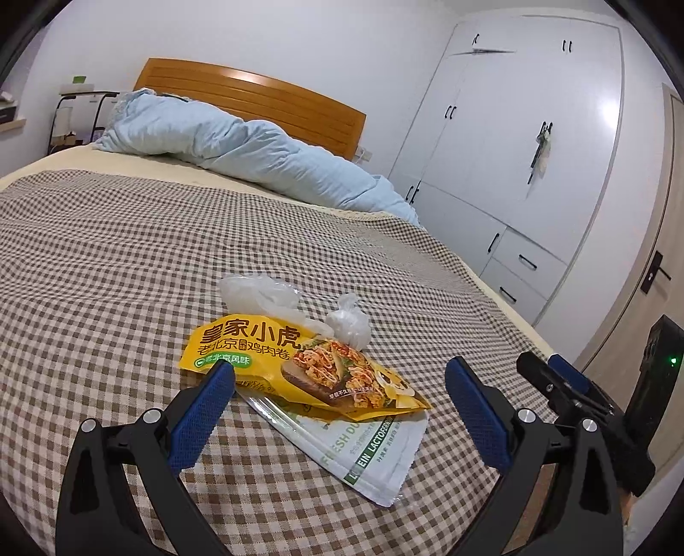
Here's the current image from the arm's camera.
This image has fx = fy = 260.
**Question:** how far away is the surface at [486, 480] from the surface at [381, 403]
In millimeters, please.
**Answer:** 146

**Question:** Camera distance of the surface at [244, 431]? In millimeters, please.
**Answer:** 151

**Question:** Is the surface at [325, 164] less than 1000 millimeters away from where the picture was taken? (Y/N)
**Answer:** Y

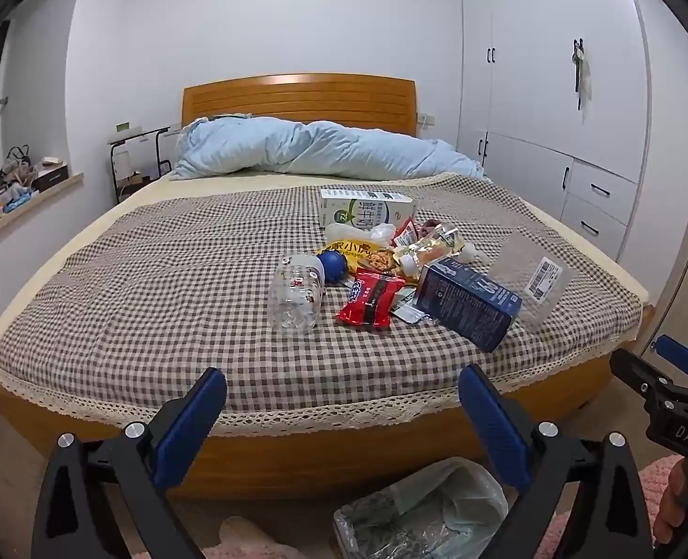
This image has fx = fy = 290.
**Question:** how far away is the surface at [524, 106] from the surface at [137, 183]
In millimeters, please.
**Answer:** 2730

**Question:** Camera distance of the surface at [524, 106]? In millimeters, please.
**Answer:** 1358

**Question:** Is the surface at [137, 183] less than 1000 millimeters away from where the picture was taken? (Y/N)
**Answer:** N

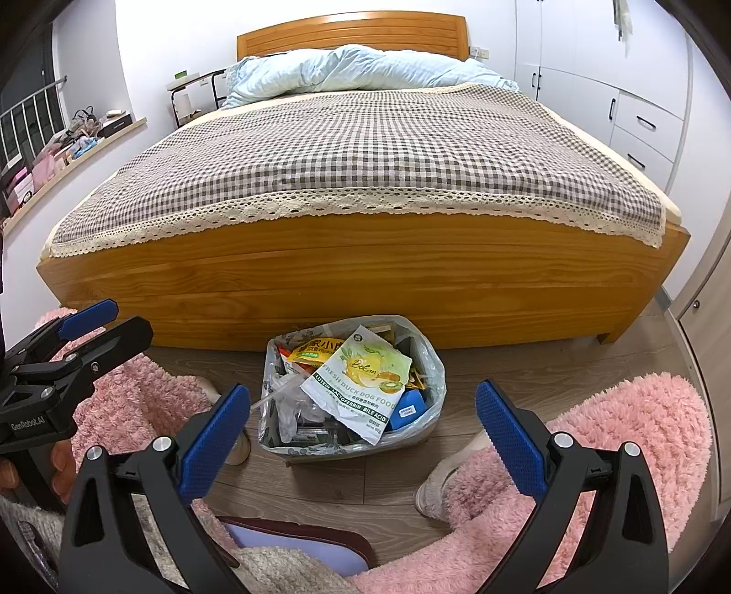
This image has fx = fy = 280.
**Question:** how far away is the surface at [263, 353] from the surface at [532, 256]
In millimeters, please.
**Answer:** 632

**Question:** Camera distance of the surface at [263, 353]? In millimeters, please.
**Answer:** 679

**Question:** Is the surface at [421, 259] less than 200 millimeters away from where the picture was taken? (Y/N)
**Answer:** N

